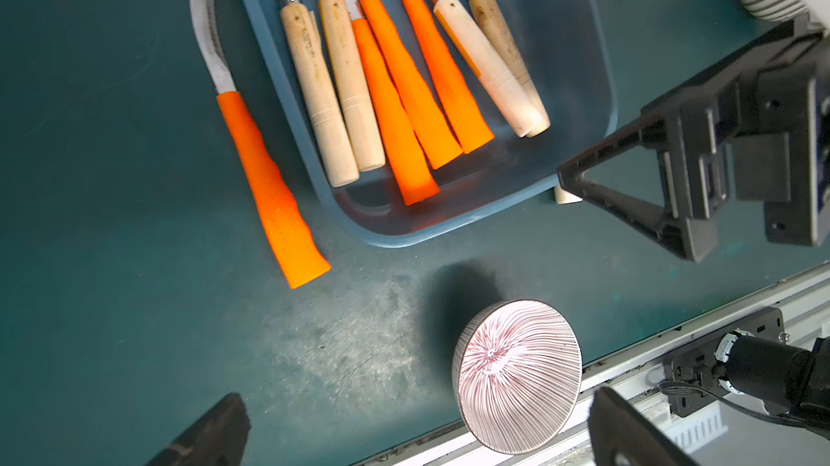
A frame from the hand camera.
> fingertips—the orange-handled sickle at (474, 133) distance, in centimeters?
The orange-handled sickle at (474, 133) is 23.1 cm away.
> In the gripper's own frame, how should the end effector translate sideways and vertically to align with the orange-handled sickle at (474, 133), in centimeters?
Move the gripper 5.7 cm to the right and 3.5 cm up.
